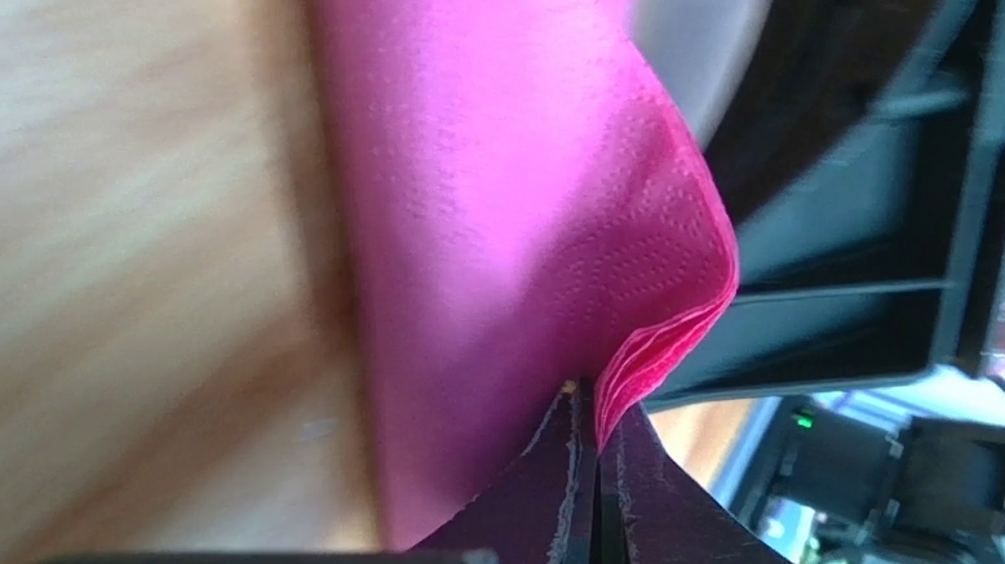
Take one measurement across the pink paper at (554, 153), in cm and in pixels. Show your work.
Physical size ≈ 4.7 cm
Endpoints: (342, 185), (688, 134)
Size in the image = sqrt((688 - 342)^2 + (185 - 134)^2) = 350 px
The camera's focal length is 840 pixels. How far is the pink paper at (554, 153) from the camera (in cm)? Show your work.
Distance from the camera = focal length * physical size / size in the image = 840 * 4.7 / 350 = 11.3 cm
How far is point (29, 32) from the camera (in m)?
0.07
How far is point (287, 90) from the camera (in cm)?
9.5
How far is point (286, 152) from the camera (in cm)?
9.8
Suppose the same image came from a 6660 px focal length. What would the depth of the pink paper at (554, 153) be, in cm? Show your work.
Distance from the camera = focal length * physical size / size in the image = 6660 * 4.7 / 350 = 89.4 cm
